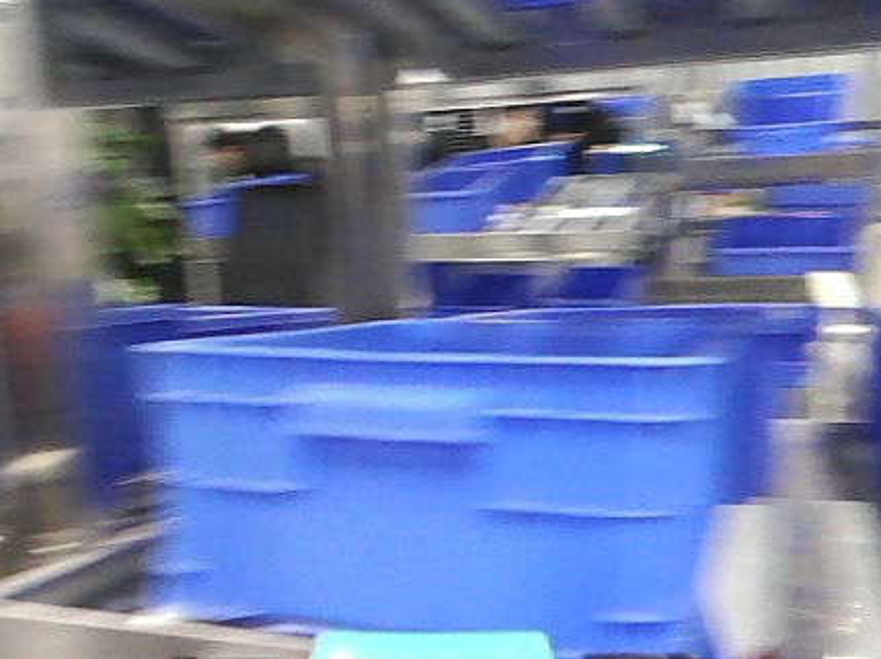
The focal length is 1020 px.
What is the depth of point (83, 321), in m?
0.68
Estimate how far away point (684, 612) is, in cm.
52.2
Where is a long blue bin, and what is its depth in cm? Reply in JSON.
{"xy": [448, 473], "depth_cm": 53.4}
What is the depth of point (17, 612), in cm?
59.1
